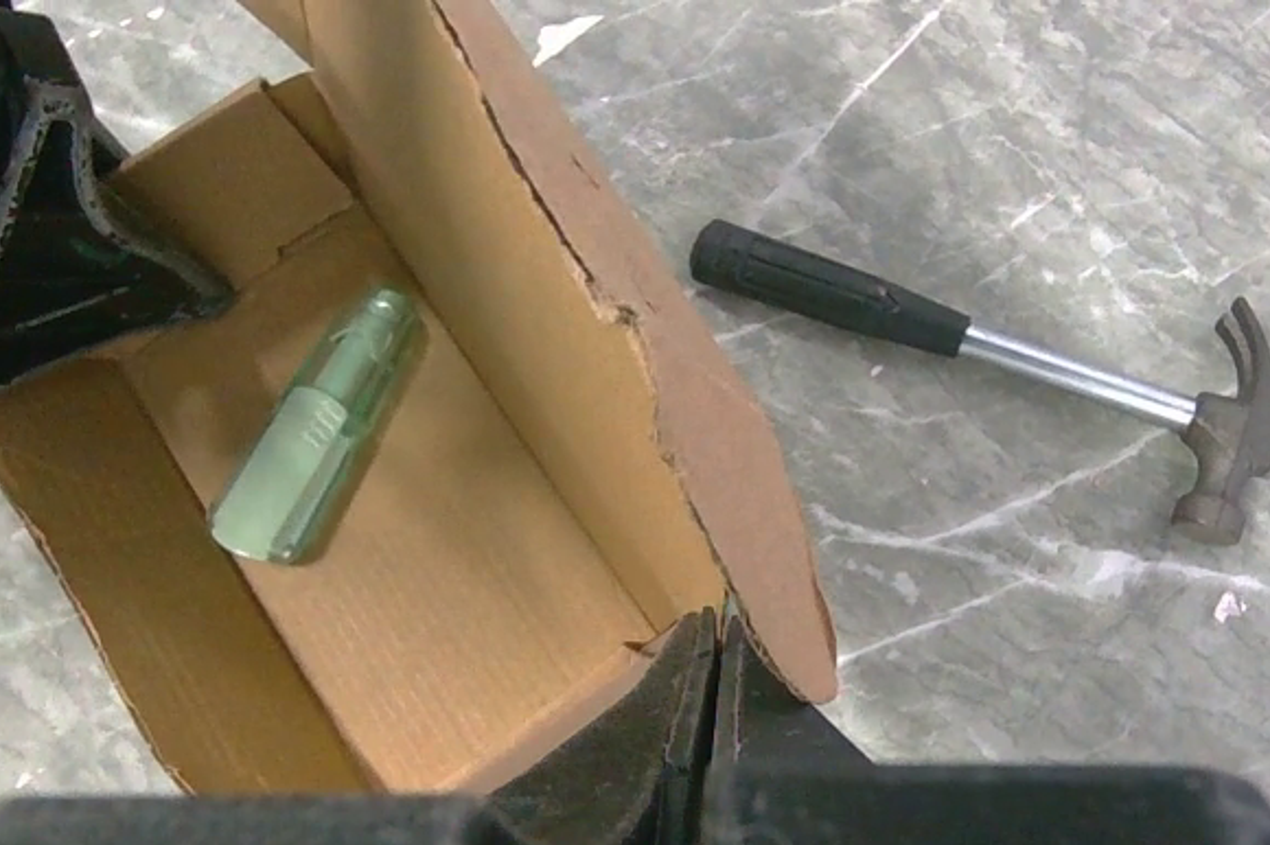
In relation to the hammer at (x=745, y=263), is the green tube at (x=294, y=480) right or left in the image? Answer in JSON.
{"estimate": "left"}

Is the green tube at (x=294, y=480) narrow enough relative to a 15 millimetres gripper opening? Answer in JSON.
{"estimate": false}

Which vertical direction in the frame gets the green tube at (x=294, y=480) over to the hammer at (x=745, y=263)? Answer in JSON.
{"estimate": "up"}

